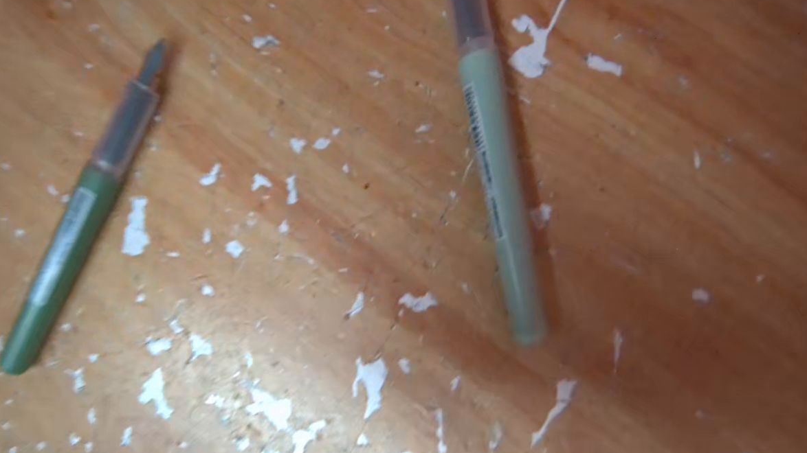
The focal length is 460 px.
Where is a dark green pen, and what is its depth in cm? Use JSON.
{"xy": [93, 195], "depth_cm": 15.5}
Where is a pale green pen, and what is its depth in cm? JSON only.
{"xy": [478, 53], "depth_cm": 12.7}
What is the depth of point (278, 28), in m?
0.148
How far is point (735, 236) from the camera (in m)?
0.131
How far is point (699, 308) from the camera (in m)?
0.134
